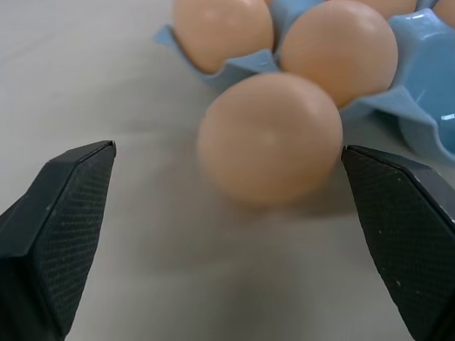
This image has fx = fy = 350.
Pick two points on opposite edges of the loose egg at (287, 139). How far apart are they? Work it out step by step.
Real span ≈ 4.1 cm
Endpoints: (198, 139), (342, 139)
Span in pixels = 342 - 198 = 144 px
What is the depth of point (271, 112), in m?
0.092
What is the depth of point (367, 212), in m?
0.086
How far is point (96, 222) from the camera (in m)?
0.084
